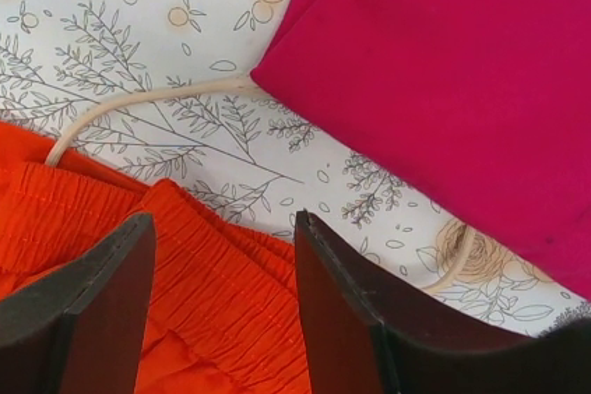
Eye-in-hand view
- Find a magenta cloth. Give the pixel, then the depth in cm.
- 507,23, 22.1 centimetres
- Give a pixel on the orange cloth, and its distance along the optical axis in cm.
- 214,373, 24.4 centimetres
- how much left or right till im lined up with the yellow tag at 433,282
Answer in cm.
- I can't find the yellow tag in this picture.
